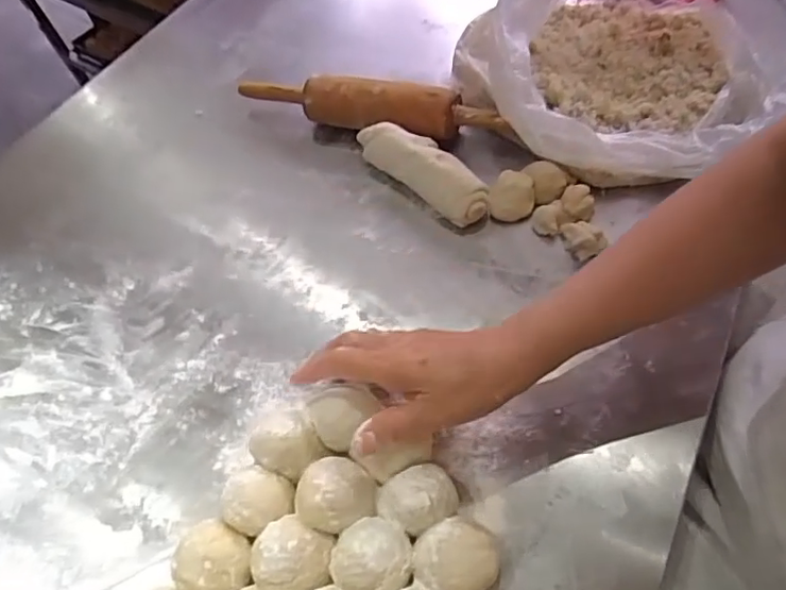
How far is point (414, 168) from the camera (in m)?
0.608
